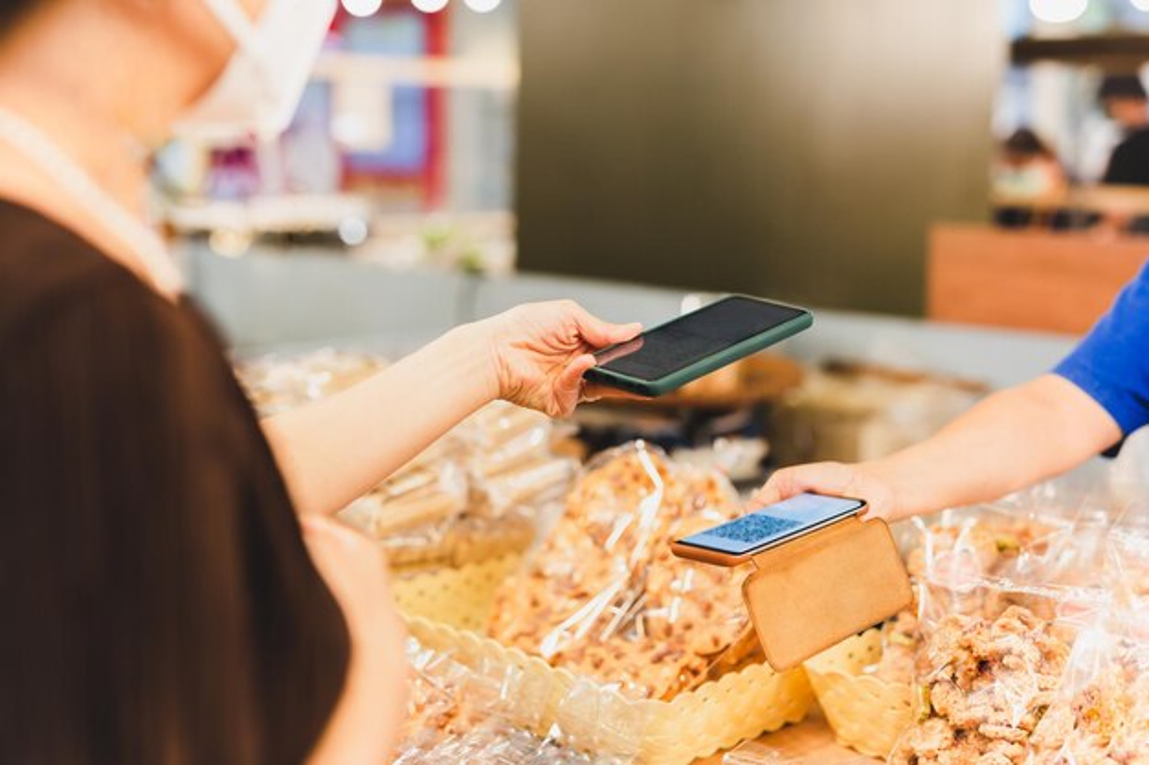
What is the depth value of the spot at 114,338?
approximately 1.01 m

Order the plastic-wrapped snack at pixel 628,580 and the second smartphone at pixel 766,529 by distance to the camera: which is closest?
the second smartphone

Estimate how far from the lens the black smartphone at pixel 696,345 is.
approximately 1.43 m

